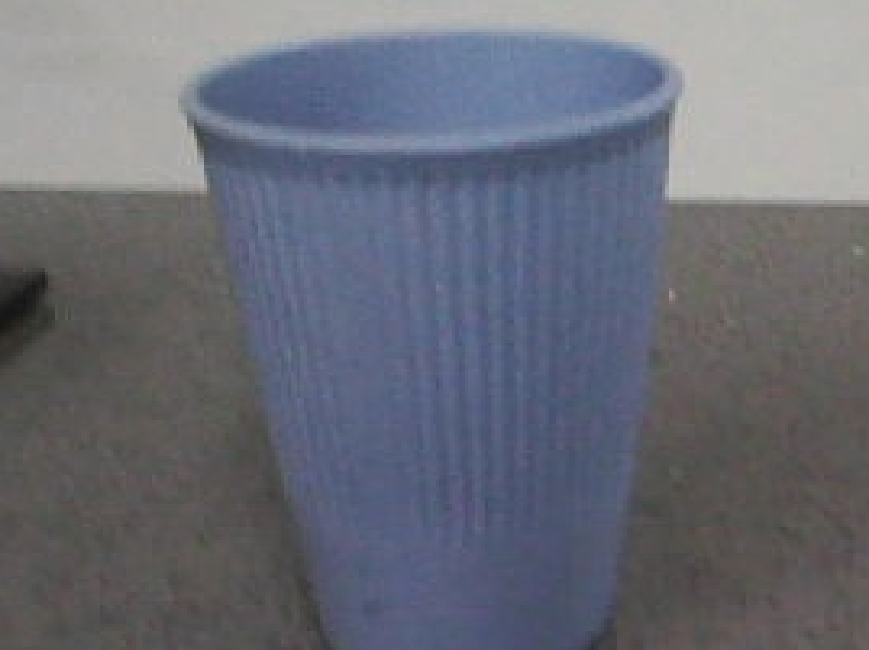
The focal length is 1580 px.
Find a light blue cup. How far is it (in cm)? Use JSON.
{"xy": [437, 202], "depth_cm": 23.2}
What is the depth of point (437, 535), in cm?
26.3
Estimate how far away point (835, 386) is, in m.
0.41
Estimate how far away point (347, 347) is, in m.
0.25
